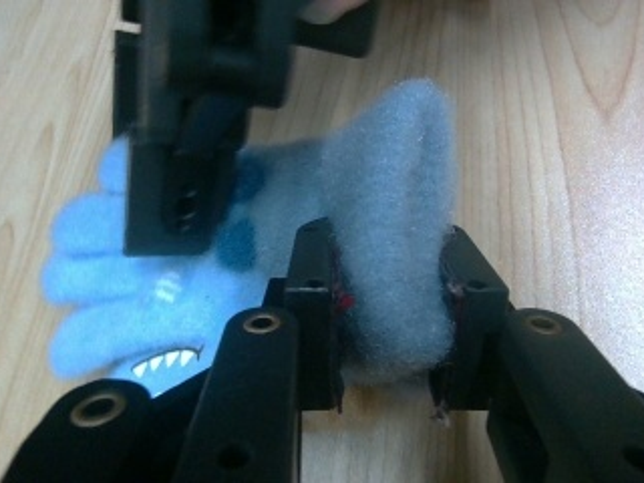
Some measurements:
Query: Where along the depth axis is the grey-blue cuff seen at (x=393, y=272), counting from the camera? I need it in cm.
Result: 7.9
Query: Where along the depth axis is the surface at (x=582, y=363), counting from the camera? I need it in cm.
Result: 6.0
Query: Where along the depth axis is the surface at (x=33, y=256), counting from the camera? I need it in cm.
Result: 17.3
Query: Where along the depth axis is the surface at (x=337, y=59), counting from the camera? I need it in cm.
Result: 15.4
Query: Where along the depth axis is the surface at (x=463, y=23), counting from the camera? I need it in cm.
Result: 14.0
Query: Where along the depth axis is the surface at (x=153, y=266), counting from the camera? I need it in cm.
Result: 11.3
